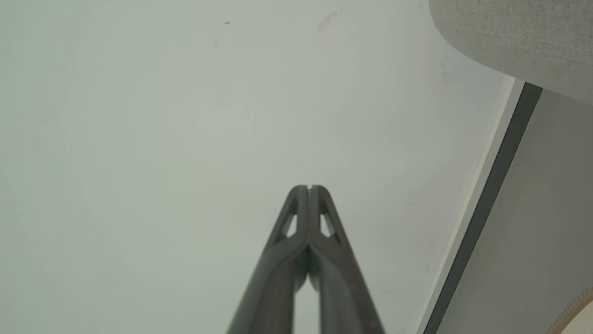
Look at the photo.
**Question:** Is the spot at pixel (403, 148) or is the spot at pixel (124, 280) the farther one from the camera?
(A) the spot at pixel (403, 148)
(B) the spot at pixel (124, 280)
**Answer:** B

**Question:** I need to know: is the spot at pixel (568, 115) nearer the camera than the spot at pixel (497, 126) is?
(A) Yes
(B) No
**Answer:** A

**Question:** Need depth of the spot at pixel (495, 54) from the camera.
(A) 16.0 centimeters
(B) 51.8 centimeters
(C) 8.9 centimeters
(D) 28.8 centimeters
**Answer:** D

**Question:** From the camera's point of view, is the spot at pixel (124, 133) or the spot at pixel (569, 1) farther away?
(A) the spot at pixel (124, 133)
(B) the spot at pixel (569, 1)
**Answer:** A

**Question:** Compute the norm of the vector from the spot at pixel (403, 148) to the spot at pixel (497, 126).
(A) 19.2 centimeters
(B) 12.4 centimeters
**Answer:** A

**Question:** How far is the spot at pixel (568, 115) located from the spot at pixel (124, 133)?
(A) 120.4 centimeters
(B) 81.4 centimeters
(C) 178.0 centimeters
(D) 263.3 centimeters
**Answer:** B

